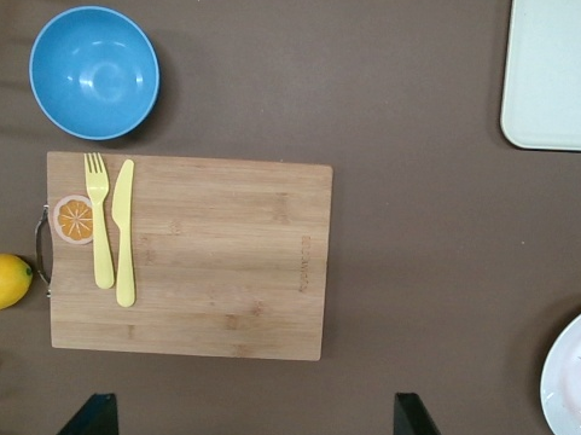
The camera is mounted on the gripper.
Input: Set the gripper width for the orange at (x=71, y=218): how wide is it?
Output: 0.046 m
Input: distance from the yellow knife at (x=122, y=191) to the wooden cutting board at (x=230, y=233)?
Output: 0.132 m
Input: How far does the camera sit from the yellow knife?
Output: 0.537 m
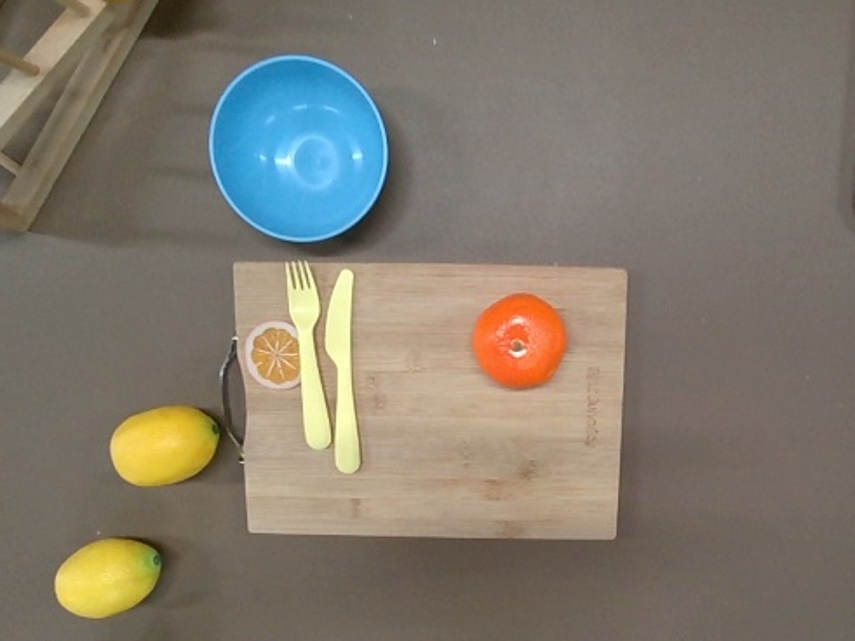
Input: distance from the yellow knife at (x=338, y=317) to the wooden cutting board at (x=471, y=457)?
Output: 0.162 m
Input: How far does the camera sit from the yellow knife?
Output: 0.563 m
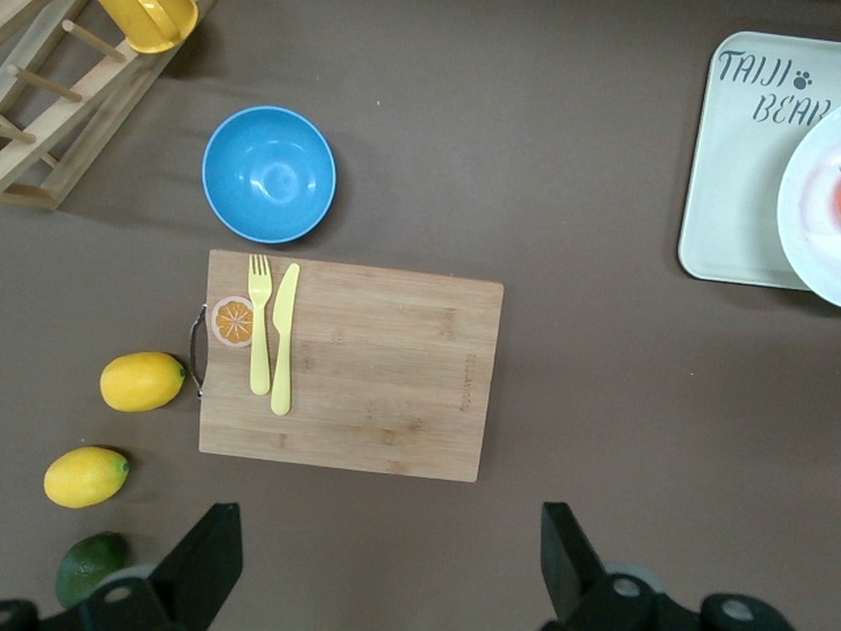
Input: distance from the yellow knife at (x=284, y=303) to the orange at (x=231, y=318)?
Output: 0.062 m
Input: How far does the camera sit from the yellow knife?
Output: 0.565 m
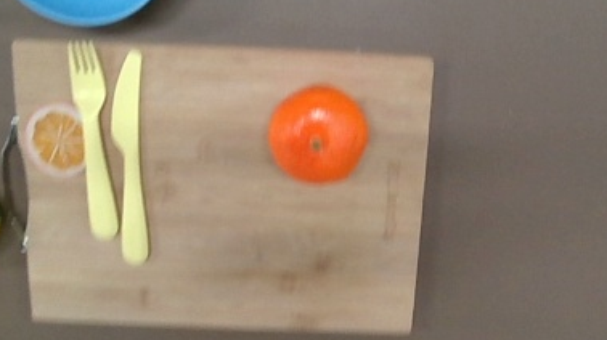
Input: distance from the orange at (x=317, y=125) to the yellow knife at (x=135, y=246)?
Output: 0.192 m
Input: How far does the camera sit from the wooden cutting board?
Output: 0.522 m
